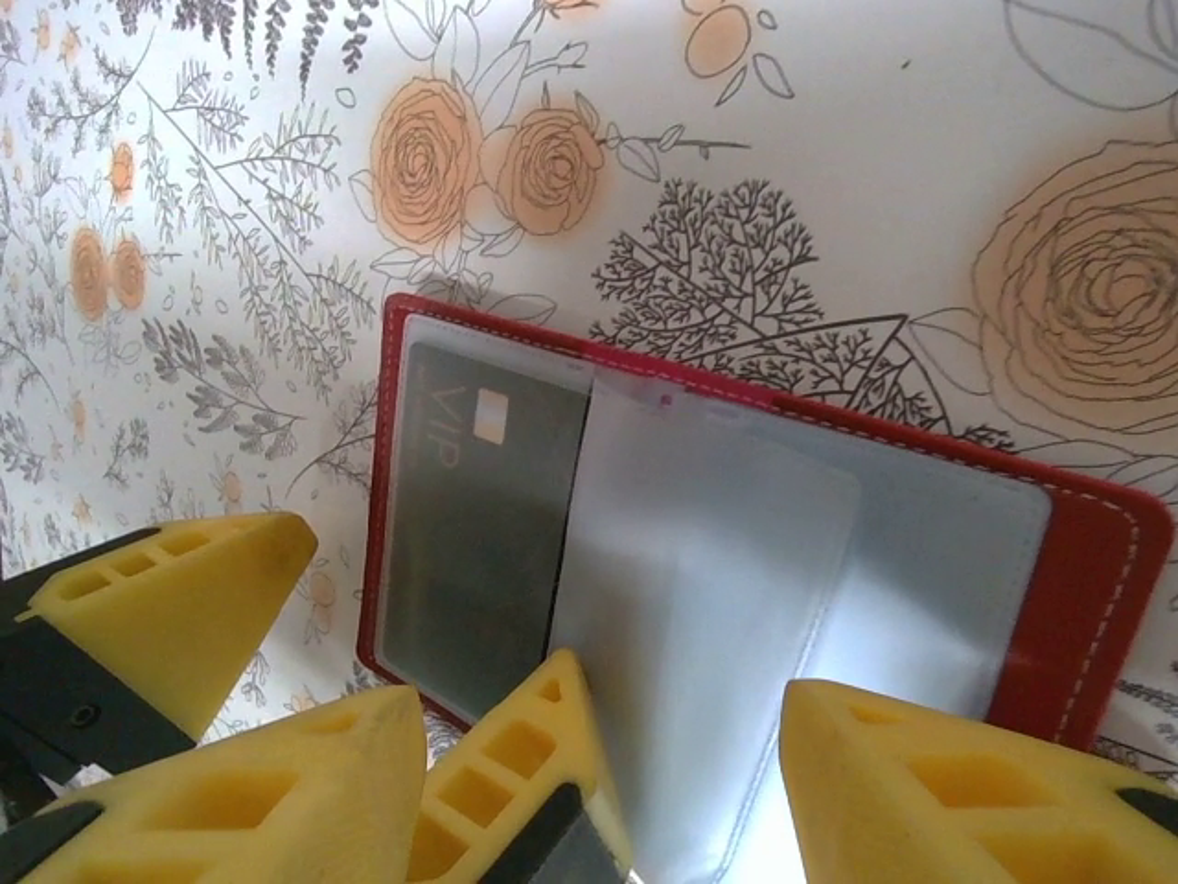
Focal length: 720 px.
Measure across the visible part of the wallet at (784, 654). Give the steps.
Real size ≈ 16.1 cm
Edges: (369, 543), (1092, 738)
Apparent size = sqrt((1092 - 369)^2 + (738 - 543)^2) = 749 px
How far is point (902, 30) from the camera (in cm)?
10.9
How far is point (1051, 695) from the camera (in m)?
0.104
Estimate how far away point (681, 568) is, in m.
0.135
